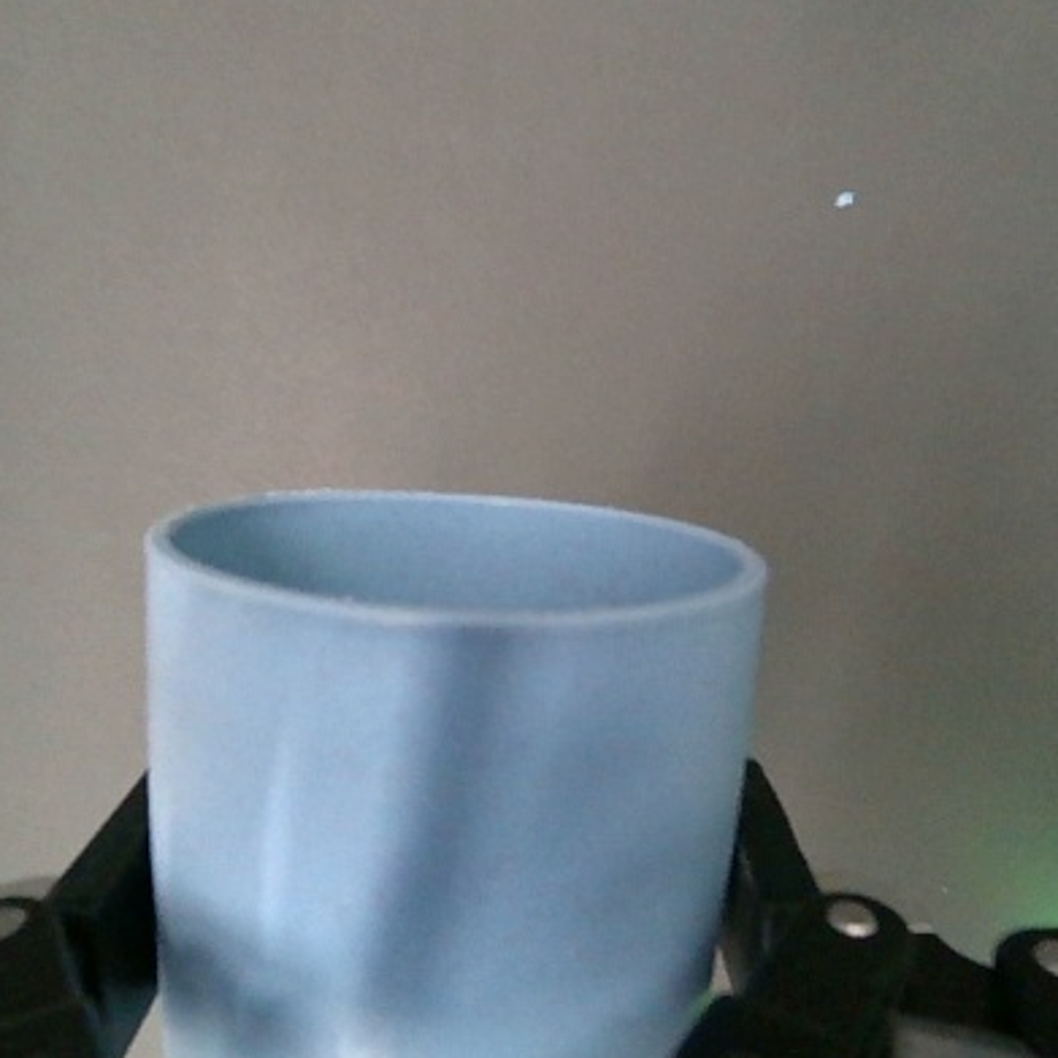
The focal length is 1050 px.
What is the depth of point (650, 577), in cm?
18.5
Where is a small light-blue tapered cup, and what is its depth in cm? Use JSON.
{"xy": [450, 723], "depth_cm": 10.2}
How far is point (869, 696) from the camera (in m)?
0.557
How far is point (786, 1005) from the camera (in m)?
0.093
